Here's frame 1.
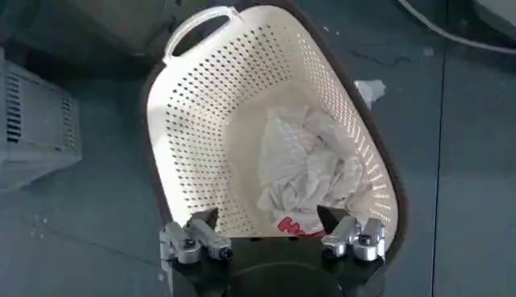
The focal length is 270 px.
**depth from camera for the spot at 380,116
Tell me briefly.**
Roughly 47.8 cm from the viewpoint.

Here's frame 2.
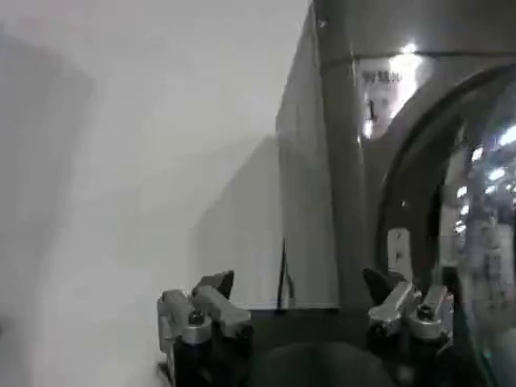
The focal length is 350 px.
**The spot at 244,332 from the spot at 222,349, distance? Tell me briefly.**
Best guess: 1.0 cm.

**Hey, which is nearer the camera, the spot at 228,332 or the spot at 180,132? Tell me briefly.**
The spot at 228,332, by the look of it.

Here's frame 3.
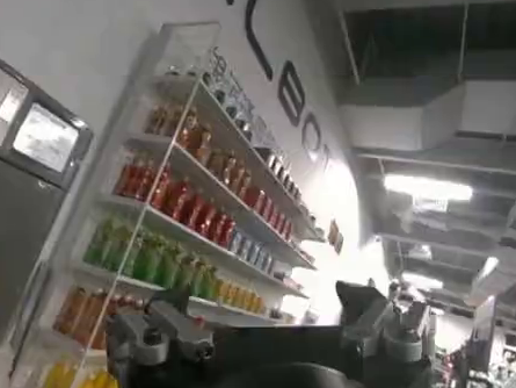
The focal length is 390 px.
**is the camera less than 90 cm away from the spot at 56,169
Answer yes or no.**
yes

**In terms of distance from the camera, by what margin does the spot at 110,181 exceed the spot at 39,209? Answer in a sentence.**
The spot at 110,181 is 101.3 cm farther back.

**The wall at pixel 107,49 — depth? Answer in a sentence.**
The depth is 152.7 cm.

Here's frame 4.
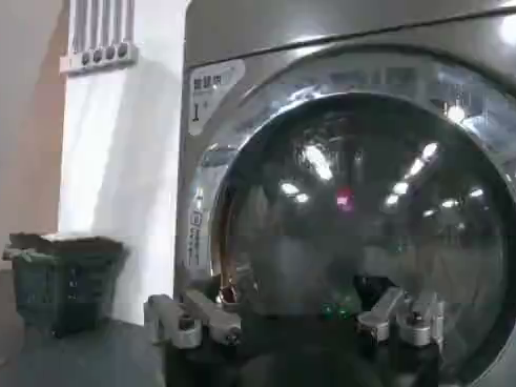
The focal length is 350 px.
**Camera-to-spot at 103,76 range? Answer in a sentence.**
Its depth is about 184.8 cm.

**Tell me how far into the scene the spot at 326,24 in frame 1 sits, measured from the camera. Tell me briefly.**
Approximately 51.7 cm.

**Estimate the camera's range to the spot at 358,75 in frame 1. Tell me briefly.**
About 49.3 cm from the camera.

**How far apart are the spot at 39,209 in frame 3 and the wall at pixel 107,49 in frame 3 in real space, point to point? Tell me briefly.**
roughly 115.8 cm

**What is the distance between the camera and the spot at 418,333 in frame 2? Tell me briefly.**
Somewhere near 12.7 cm.

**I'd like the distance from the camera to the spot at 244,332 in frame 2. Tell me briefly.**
Roughly 12.9 cm.

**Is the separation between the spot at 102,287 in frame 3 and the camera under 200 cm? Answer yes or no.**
yes

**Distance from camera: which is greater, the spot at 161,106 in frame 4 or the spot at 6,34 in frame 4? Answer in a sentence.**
The spot at 161,106 in frame 4 is farther.

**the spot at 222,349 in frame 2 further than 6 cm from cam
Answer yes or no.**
yes

